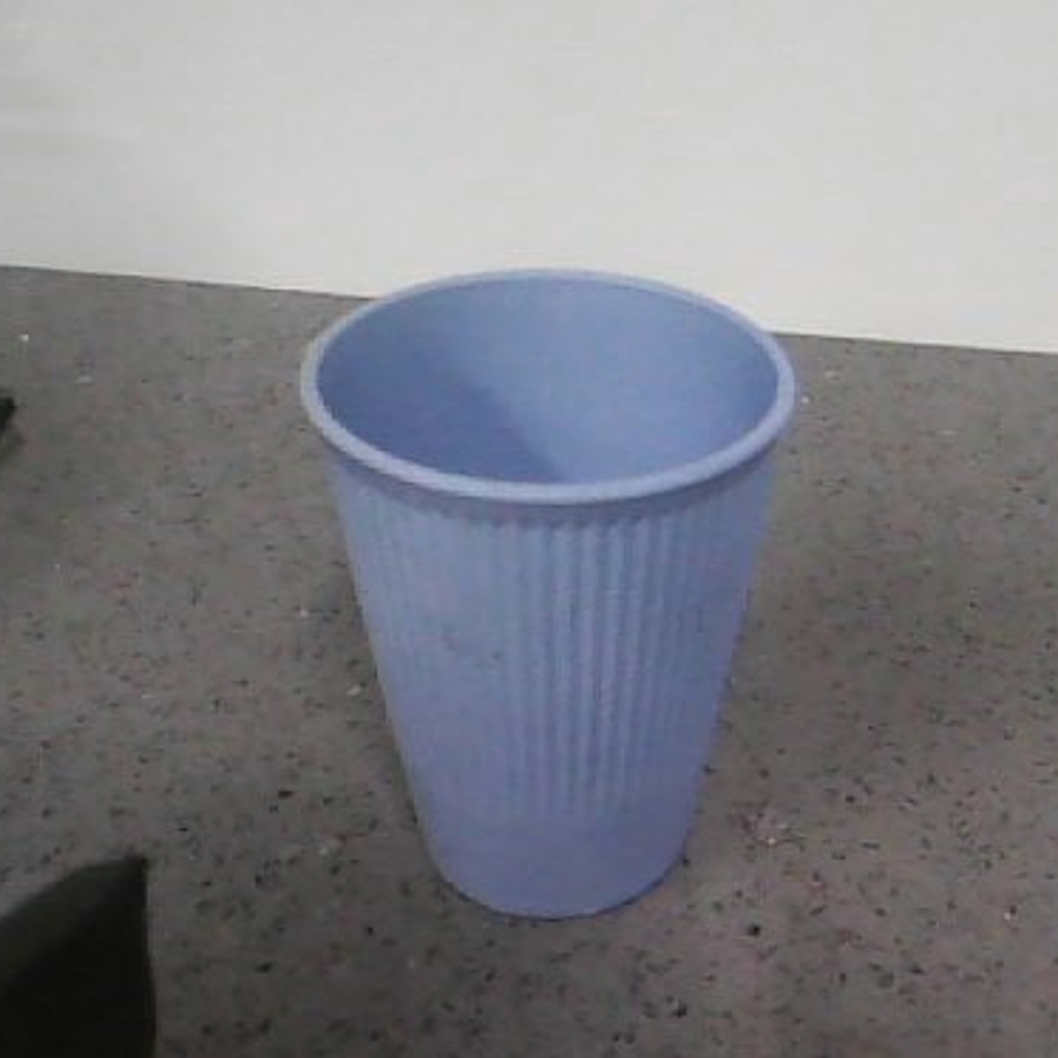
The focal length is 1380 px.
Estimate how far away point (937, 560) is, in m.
0.39
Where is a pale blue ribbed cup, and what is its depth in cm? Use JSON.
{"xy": [551, 438], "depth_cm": 27.5}
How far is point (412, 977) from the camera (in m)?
0.26
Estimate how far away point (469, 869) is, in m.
0.27
